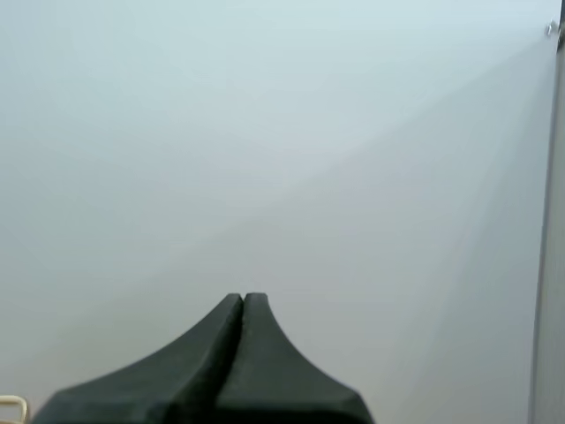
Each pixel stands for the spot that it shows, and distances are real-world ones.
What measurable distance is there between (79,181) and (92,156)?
0.038 metres

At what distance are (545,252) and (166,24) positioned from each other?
0.642 m

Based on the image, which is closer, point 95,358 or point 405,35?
point 95,358

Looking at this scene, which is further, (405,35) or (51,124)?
(405,35)

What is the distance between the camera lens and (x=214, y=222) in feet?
1.566

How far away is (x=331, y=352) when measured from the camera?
48.4 centimetres

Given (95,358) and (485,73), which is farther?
(485,73)

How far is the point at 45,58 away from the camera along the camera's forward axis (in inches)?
18.13

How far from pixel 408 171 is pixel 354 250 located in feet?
0.459

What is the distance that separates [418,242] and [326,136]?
8.03 inches

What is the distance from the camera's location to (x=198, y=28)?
479mm

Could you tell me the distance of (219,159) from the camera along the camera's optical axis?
479 mm

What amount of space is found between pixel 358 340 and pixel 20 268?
47.5 cm

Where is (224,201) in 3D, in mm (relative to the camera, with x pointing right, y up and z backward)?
(-84, 19, -479)

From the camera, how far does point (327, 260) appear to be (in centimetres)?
48.7

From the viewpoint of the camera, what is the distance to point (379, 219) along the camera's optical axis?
49.4cm

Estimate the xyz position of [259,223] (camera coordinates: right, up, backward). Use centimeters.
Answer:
(-3.5, -1.1, -48.2)

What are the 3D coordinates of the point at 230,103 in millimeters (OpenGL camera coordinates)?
(-76, 158, -482)

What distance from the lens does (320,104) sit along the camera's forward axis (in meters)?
0.492

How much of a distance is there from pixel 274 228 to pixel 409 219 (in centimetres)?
19.6

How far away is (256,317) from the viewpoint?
9.7 cm
